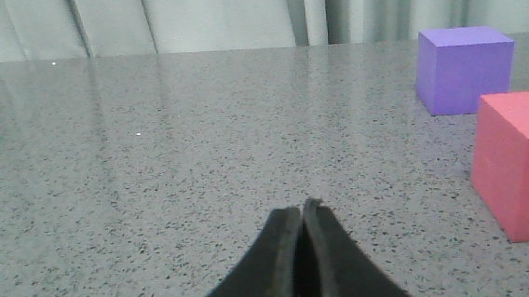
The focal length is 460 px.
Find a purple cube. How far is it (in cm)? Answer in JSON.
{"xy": [464, 62], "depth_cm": 36.3}
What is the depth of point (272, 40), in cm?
63.2
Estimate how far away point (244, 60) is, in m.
0.58
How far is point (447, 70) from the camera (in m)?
0.36
